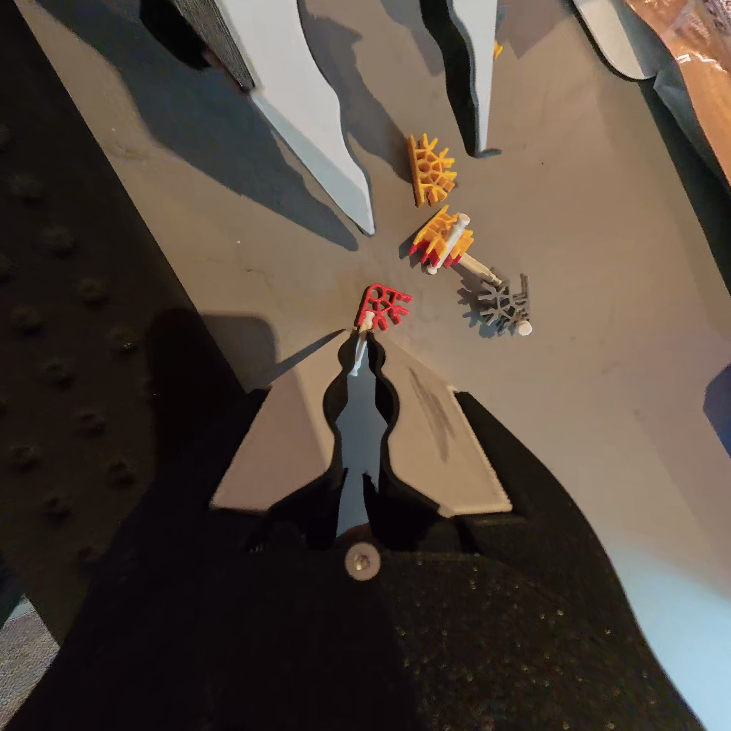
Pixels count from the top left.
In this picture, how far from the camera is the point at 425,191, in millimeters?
About 168 millimeters

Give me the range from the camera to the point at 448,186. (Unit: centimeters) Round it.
About 17 centimeters

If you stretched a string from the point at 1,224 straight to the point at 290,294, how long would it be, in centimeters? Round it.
About 11 centimeters

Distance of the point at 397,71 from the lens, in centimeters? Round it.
About 17 centimeters

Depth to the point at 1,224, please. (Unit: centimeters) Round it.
About 11 centimeters

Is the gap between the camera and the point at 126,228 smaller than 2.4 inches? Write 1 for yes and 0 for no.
0

